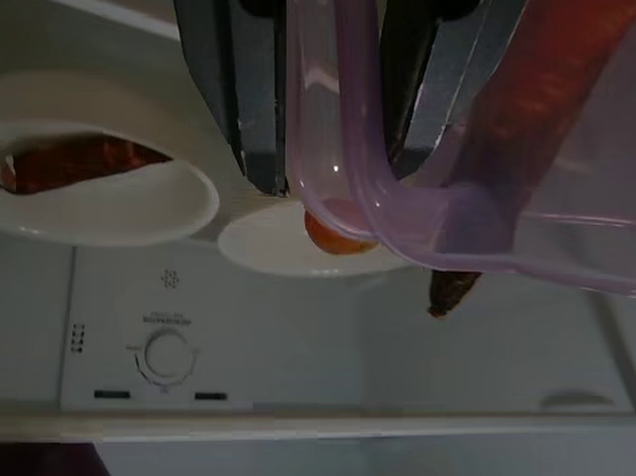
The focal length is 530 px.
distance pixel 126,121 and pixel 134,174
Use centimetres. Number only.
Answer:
11.4
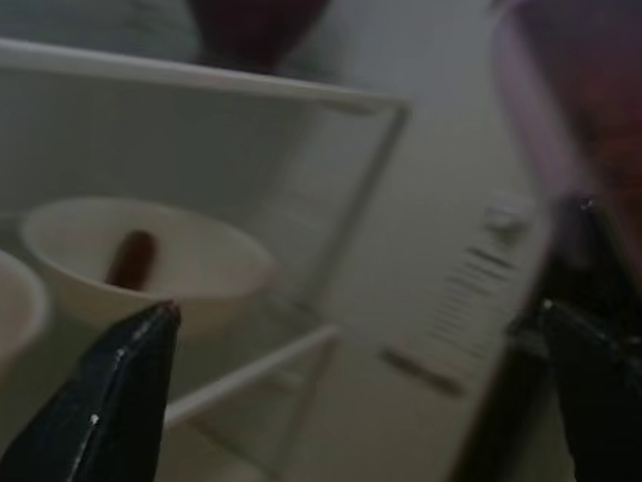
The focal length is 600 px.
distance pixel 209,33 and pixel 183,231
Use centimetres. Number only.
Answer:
15.0
